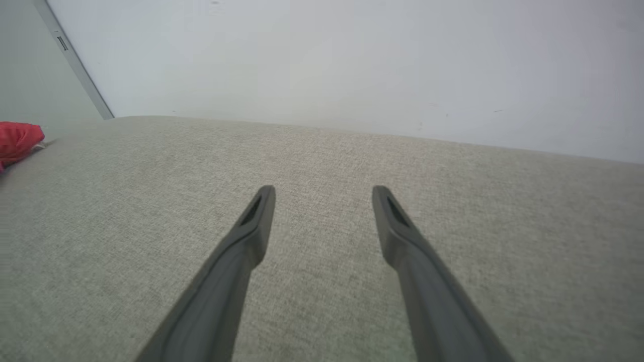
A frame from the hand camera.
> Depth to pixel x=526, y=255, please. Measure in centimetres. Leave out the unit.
13.5
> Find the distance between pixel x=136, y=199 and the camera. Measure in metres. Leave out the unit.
0.216
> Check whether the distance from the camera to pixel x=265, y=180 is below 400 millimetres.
yes
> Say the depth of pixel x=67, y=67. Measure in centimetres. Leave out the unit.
68.6
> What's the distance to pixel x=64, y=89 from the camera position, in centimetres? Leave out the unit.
69.1
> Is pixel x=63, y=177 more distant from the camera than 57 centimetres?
no
